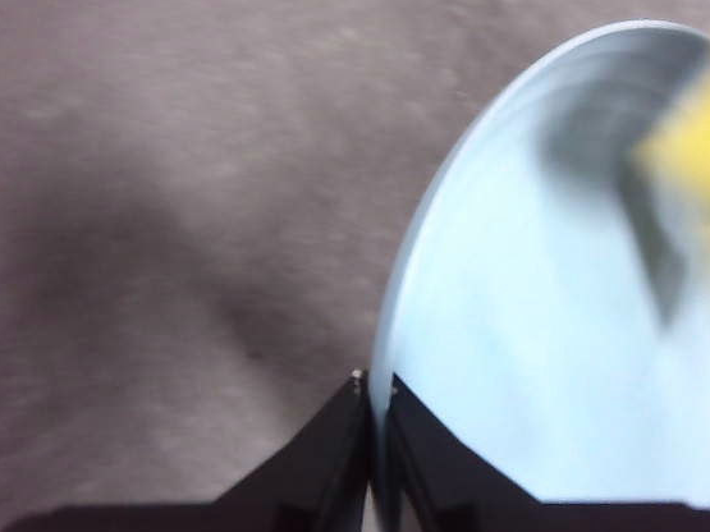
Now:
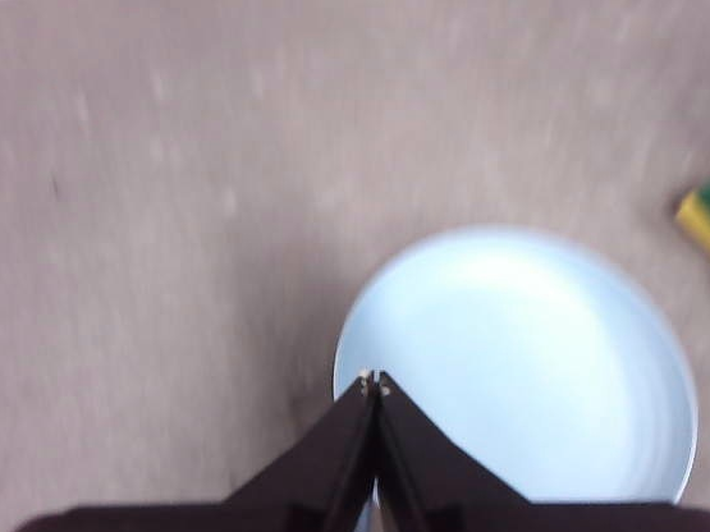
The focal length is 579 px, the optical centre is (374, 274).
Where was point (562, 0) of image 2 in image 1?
out of view
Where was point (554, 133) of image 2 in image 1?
[351, 29]
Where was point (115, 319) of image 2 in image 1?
out of view
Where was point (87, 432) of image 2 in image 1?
out of view
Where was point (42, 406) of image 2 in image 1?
out of view
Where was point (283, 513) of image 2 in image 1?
on the gripper
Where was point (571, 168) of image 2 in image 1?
[371, 77]
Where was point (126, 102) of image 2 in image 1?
out of view
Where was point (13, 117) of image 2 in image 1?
out of view
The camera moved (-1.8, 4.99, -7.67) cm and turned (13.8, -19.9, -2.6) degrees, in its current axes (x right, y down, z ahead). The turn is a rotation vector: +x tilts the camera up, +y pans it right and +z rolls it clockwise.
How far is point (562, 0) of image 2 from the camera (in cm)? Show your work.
Same point in image 1: out of view, so can't triangulate
Depth by eye: about 56.5 cm
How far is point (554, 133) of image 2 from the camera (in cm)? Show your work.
Same point in image 1: (351, 29)
Lens distortion: small
With the camera's turn undone = (351, 29) rotated by (-13.8, 19.9, 2.6) degrees = (561, 178)
Shift in y = 178 - 133 = 45 px
Pixels from centre = 178 - 274 = -96 px
Depth = (focal length * move down - pixels from centre * move ahead) / shift = (579 * 4.99 - (-96) * (-7.67)) / 45 = (2889.21 - 736.32) / 45 = 2152.89 / 45 = 47.8 cm
